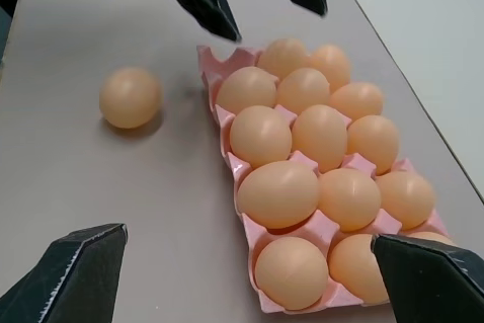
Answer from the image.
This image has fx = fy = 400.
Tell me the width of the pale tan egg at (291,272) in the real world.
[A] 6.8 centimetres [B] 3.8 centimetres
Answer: [B]
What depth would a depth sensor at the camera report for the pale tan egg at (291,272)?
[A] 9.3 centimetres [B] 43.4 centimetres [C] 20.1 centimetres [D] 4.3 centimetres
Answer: [C]
